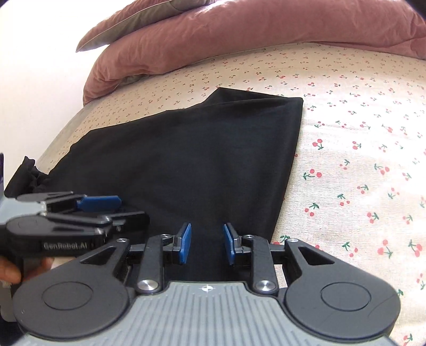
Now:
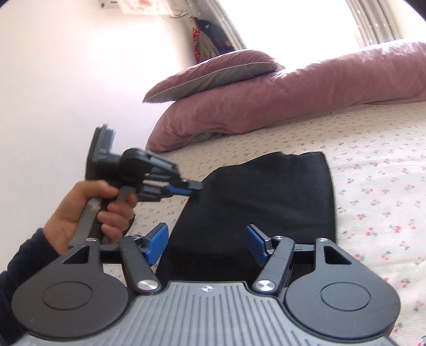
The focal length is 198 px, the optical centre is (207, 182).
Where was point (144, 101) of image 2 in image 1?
[77, 50]
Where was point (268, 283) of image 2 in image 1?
on the gripper
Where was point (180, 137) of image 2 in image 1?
[108, 83]
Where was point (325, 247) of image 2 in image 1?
on the gripper
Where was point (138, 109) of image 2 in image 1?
[82, 54]
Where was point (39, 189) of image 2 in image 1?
out of view
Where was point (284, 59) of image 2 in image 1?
out of view
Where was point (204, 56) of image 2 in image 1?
out of view
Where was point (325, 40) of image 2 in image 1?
out of view
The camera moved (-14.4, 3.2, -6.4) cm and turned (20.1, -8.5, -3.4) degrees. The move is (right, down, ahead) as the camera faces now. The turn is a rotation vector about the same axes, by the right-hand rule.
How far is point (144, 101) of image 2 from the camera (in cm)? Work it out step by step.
In image 1: (77, 50)
Lens distortion: too large to triangulate
Depth ≈ 95.3 cm
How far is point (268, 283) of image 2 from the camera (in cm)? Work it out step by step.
In image 1: it moves with the camera, so can't triangulate
Depth ≈ 5.7 cm
